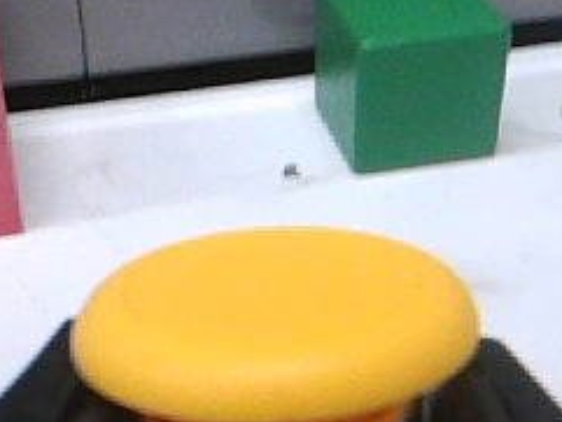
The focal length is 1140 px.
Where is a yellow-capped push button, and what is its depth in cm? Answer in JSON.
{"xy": [287, 325], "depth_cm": 10.5}
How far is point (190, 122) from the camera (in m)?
0.388
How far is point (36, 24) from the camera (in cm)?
38.0
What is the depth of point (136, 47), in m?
0.395
